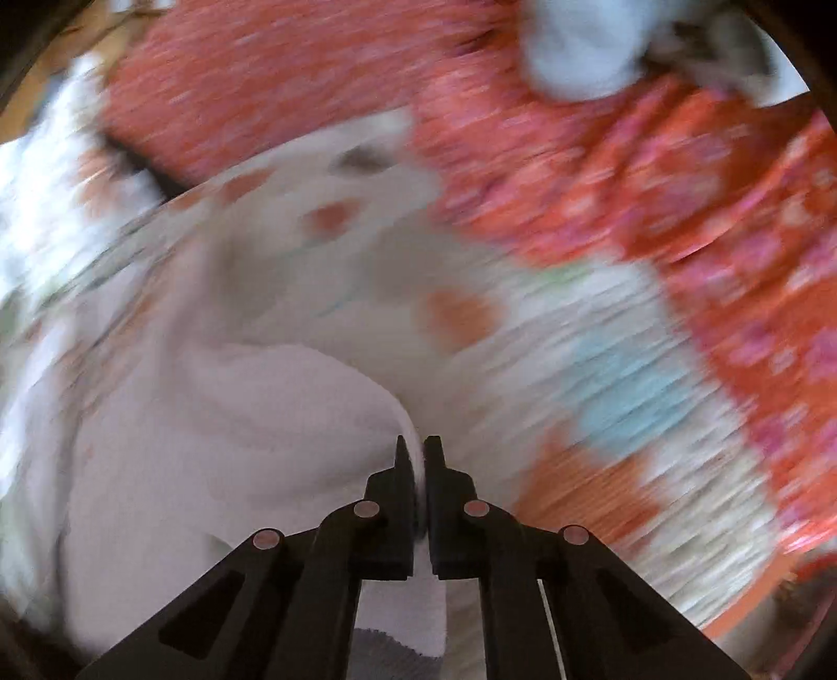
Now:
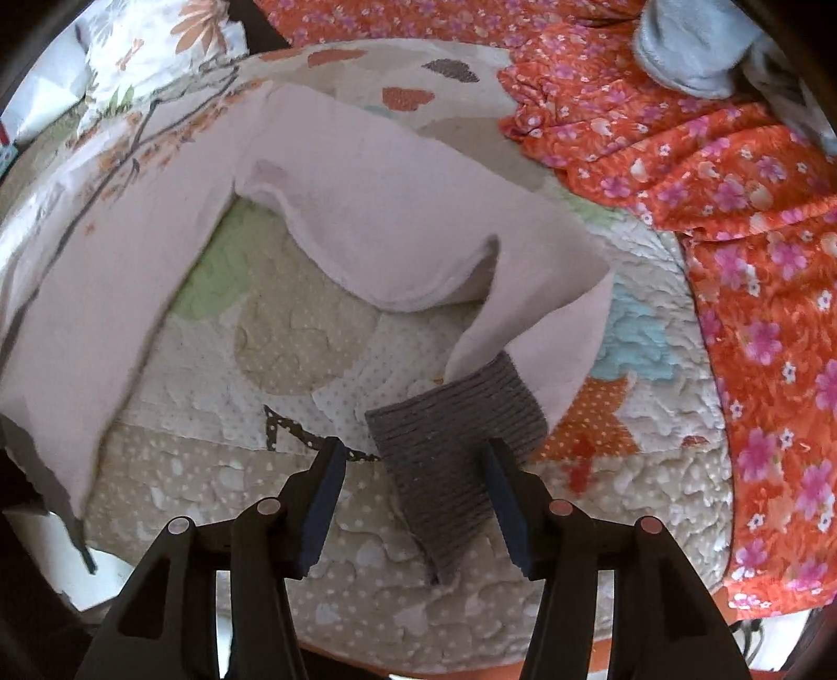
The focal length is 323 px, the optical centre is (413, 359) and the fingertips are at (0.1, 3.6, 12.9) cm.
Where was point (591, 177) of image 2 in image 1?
[544, 238]
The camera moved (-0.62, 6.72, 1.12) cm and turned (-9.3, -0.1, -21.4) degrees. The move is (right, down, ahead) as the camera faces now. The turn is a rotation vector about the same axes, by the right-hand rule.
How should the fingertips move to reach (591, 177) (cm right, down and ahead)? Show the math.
In image 1: (544, 238)
Lens distortion: too large to triangulate
Estimated depth ≈ 21.9 cm
Right of the camera ≈ 15.7 cm
Down from the camera ≈ -16.1 cm
From the fingertips = (right, down, depth) − fingertips = (15.7, -16.1, 21.9) − (0.1, 3.6, 12.9) = (15.6, -19.7, 9.0) cm
Would closing now pinch that exact spot? no
